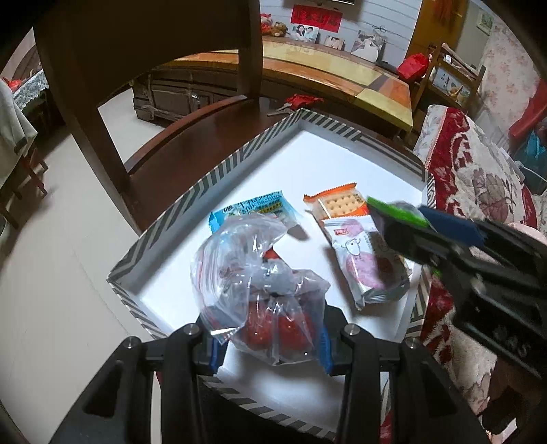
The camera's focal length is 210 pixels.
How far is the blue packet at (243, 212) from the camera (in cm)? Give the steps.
Actual size ≈ 7.3 cm
Edge pixels: (210, 214), (294, 209)
Size in the image = √((294 − 210)² + (214 − 209)²) = 84 px
Depth = focal length × actual size / size in the image = 210 × 7.3 / 84 = 18.2 cm
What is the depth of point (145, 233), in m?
0.14
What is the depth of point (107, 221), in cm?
68.7
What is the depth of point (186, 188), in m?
0.22
